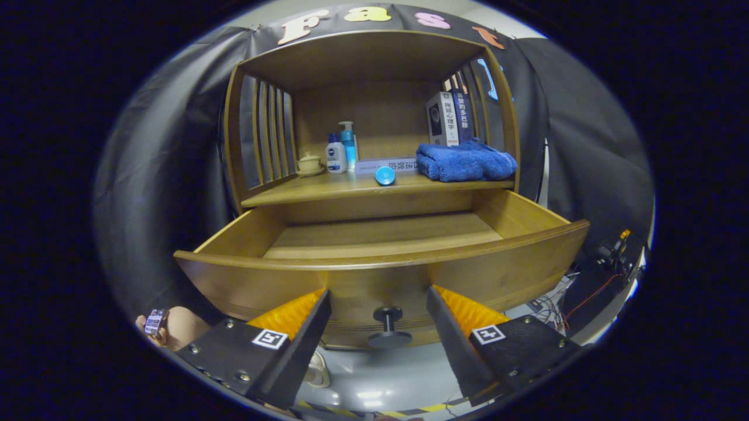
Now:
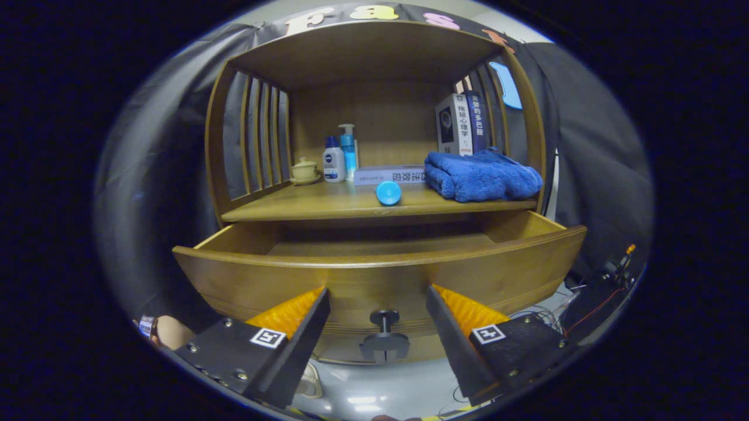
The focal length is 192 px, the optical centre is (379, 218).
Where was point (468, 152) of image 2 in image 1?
[455, 143]
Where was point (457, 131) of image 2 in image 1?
[444, 125]
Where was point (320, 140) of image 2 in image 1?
[322, 136]
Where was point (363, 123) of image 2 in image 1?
[361, 120]
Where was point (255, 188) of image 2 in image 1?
[267, 180]
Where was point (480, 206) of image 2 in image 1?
[461, 185]
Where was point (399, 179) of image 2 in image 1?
[395, 168]
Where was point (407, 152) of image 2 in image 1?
[401, 145]
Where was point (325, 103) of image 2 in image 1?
[325, 102]
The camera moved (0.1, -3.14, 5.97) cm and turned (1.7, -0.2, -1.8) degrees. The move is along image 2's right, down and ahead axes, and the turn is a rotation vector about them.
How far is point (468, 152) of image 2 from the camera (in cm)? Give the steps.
In image 1: (455, 143)
Lens distortion: too large to triangulate
Estimated depth ≈ 38.4 cm
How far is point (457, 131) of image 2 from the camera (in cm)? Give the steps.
In image 1: (444, 125)
Lens distortion: too large to triangulate
Estimated depth ≈ 37.5 cm
